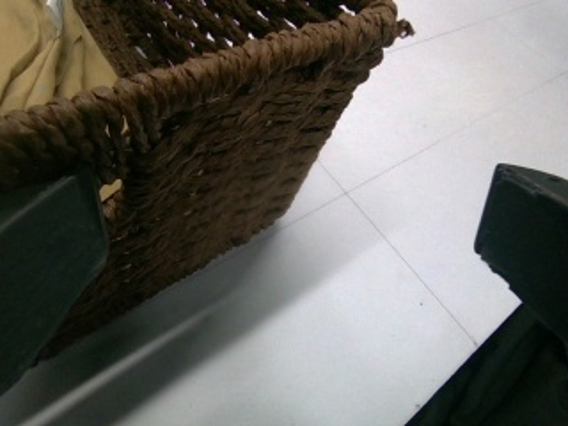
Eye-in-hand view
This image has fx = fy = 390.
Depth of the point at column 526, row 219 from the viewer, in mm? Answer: 79 millimetres
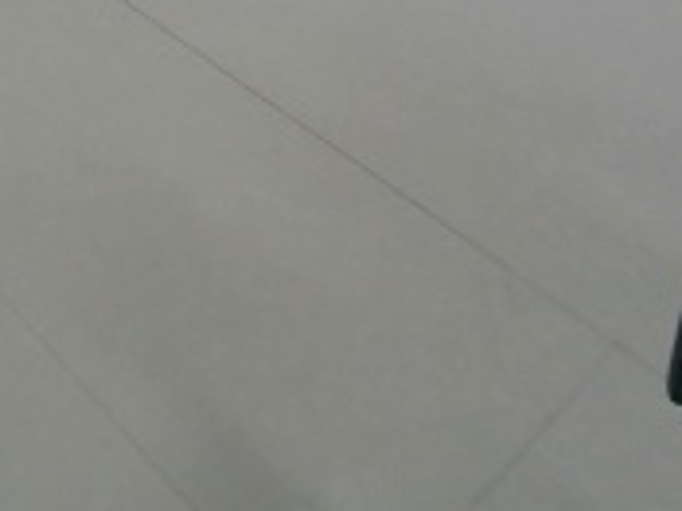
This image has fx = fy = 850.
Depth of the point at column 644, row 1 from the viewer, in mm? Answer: 261 millimetres
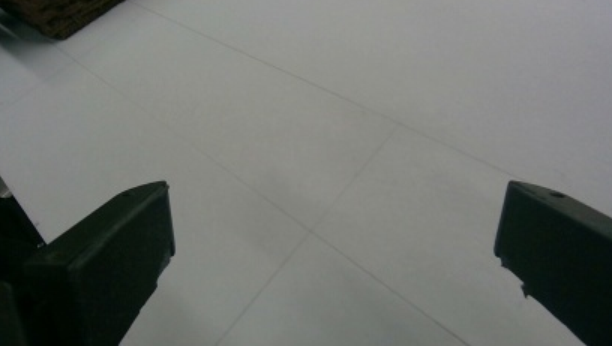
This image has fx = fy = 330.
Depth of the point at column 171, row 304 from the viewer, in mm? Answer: 174 millimetres
